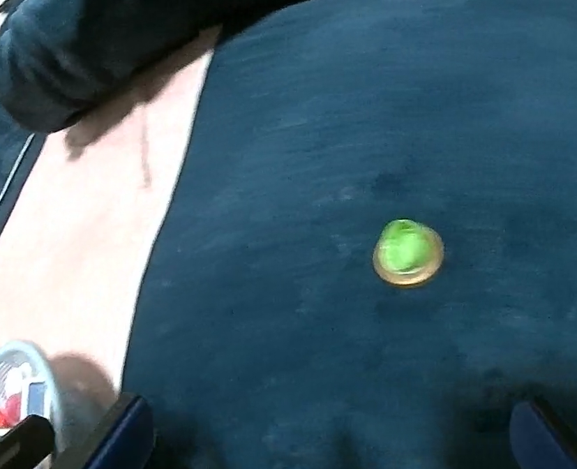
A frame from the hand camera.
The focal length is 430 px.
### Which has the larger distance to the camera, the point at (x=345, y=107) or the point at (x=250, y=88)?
the point at (x=250, y=88)

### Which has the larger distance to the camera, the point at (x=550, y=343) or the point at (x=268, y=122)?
the point at (x=268, y=122)

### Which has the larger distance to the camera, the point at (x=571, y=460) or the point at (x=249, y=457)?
the point at (x=249, y=457)

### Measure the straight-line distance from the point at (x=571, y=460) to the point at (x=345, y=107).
338 mm

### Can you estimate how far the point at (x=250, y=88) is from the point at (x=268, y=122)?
72 mm

